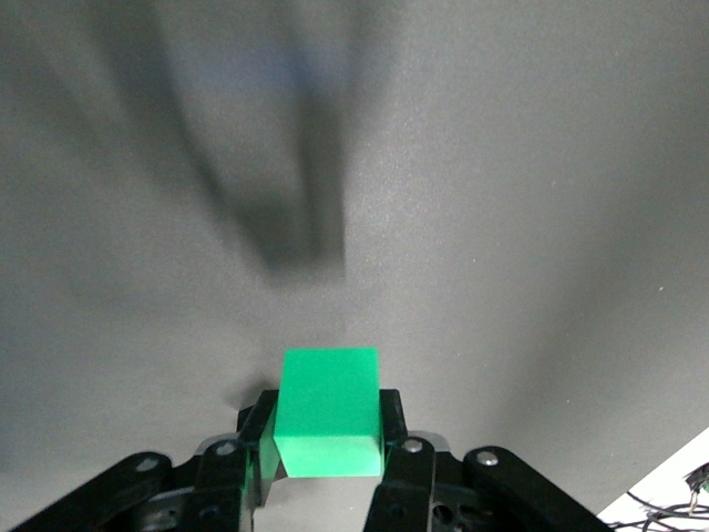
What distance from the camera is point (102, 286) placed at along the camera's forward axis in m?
0.187

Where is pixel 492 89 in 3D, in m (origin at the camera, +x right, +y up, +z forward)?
(0.046, 0.062, 0.145)

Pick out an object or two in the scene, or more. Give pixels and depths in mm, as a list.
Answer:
- green cube (328,411): 141 mm

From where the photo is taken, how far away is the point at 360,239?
0.185m

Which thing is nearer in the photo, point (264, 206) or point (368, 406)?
point (368, 406)

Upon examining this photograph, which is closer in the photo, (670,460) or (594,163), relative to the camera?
(594,163)

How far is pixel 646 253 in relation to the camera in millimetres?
209

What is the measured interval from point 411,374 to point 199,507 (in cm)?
18.7

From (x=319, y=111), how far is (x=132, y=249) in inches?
3.80

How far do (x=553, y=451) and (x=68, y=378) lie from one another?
37.0 cm

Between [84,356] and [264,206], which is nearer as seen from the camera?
[264,206]

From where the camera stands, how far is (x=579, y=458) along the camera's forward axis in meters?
0.390

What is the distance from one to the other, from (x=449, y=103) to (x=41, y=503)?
0.412m

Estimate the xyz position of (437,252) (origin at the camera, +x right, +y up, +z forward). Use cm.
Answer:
(3.6, 0.8, 19.4)

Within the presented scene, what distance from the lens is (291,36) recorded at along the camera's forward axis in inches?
5.01

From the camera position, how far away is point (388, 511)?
0.280 ft

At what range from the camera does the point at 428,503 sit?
8.8 centimetres

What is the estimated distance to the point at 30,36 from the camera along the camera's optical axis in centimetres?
12.0
